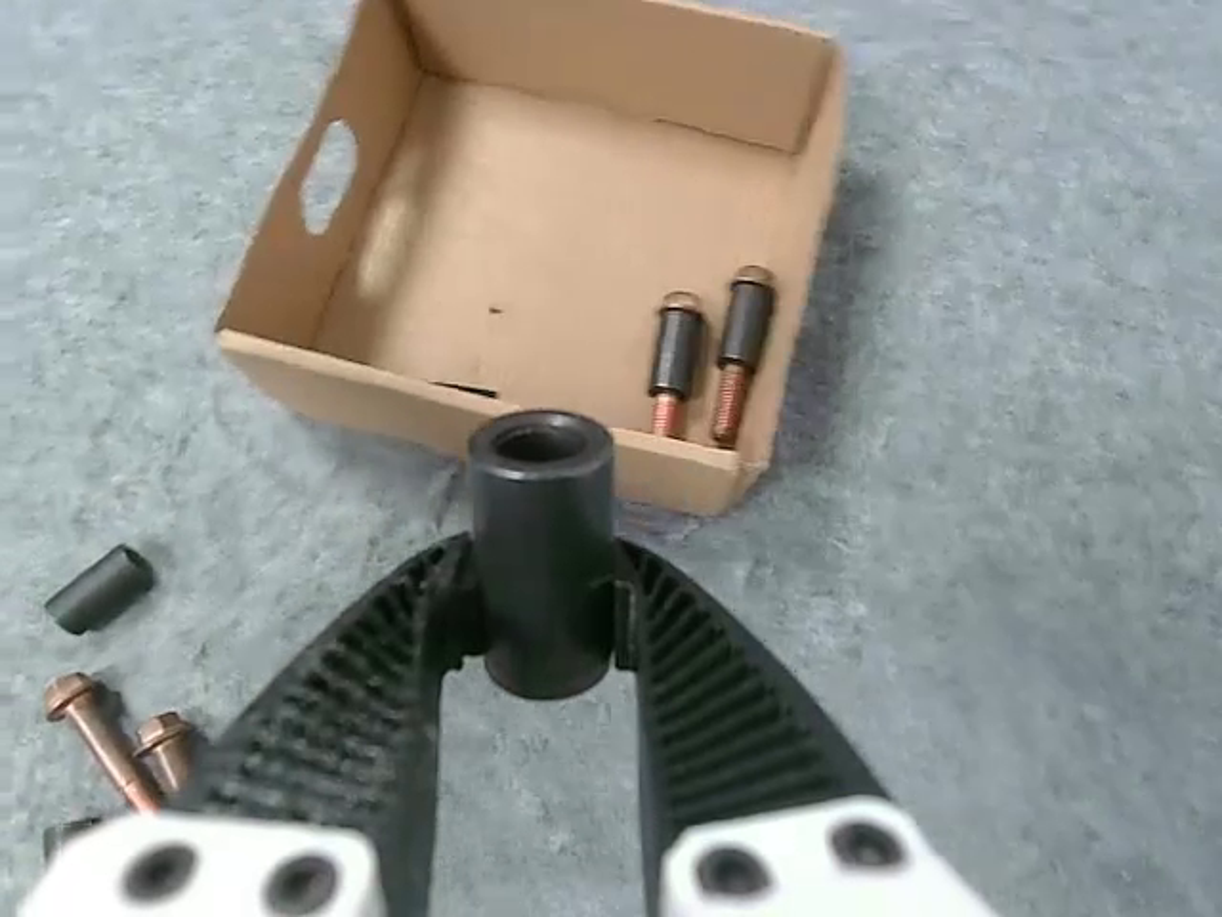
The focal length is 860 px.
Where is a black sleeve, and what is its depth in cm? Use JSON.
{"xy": [545, 545], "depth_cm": 12.1}
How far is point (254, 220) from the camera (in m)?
0.395
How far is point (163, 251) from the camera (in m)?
0.394
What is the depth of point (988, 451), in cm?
34.8
